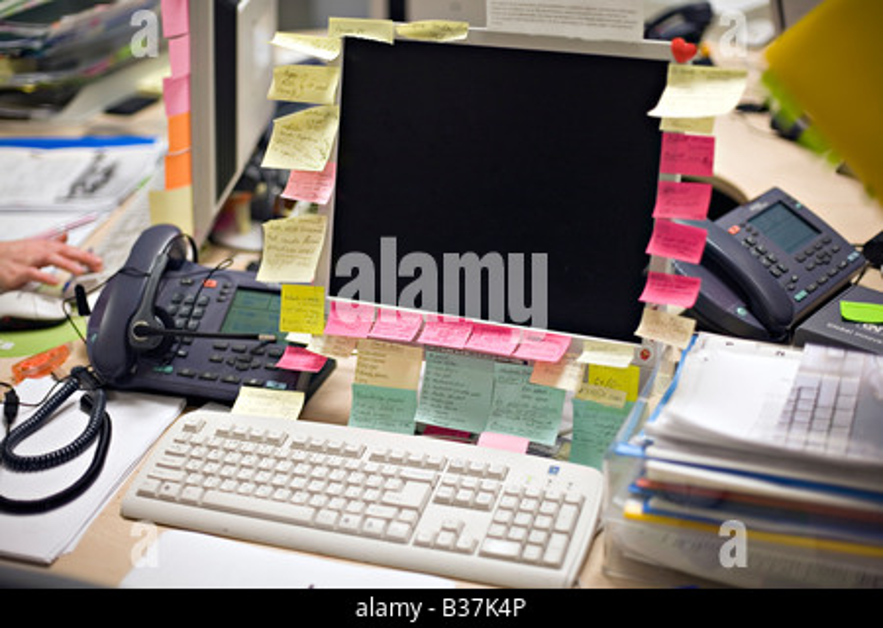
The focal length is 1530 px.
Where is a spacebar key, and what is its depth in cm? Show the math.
Location: (258, 509)
Endpoints: (203, 497), (312, 517)
Size in pixels = sqrt((312 - 203)**2 + (517 - 497)**2) = 111 px
Actual size ~ 10.5 cm
Distance from the camera = focal length * actual size / size in pixels = 1530 * 10.5 / 111 = 144.7 cm
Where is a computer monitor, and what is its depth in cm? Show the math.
Location: (497, 179)
Endpoints: (340, 179), (658, 179)
Size in pixels = 658 - 340 = 318 px
Actual size ~ 31.6 cm
Distance from the camera = focal length * actual size / size in pixels = 1530 * 31.6 / 318 = 152.0 cm
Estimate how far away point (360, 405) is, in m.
1.58
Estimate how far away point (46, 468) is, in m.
1.51
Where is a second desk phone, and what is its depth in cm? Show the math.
Location: (189, 326)
Endpoints: (99, 299), (328, 371)
Size in pixels = sqrt((328 - 99)**2 + (371 - 299)**2) = 240 px
Actual size ~ 25.9 cm
Distance from the camera = focal length * actual size / size in pixels = 1530 * 25.9 / 240 = 165.1 cm
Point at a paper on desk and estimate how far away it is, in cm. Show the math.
Location: (256, 566)
Endpoints: (142, 562), (452, 585)
Size in pixels = sqrt((452 - 142)**2 + (585 - 562)**2) = 311 px
Actual size ~ 28.2 cm
Distance from the camera = focal length * actual size / size in pixels = 1530 * 28.2 / 311 = 138.7 cm
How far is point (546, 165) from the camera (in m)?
1.50
